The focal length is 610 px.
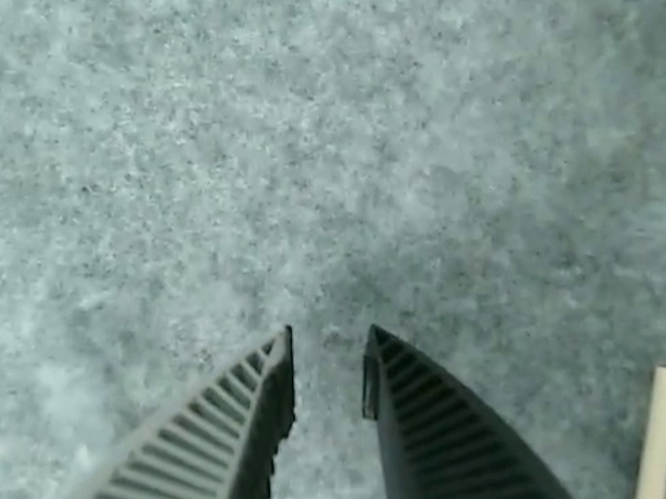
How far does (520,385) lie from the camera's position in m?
0.14

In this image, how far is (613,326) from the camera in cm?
13.7

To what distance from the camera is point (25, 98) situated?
0.508ft

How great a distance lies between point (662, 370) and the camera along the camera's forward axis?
5.24 inches

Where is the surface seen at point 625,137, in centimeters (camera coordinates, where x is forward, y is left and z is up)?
(13.6, -6.5, 2.5)

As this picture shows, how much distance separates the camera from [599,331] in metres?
0.14

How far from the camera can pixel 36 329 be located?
15.5cm

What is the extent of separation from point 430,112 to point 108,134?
78mm

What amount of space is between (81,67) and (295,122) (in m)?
0.06

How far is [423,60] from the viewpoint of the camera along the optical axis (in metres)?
0.14

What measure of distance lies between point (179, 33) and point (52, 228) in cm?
5.7

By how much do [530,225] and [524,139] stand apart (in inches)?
0.77

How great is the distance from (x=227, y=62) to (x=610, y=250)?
0.323ft

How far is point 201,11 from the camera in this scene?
0.15m

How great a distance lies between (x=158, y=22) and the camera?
150 millimetres

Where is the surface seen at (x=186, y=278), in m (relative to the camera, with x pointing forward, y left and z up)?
(0.150, 0.035, -0.007)

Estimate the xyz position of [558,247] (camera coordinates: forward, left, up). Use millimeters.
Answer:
(138, -51, 0)

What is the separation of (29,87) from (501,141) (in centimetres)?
11.5
